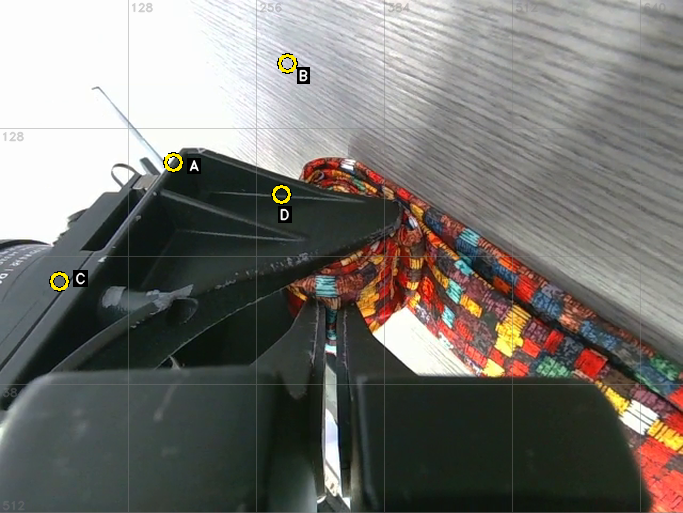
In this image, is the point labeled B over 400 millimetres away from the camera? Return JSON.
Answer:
{"result": false}
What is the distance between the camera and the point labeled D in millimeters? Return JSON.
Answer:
{"result_mm": 154}
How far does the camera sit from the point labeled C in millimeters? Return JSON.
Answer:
{"result_mm": 111}
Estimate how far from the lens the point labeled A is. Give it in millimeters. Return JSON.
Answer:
{"result_mm": 145}
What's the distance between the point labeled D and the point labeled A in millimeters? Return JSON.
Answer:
{"result_mm": 39}
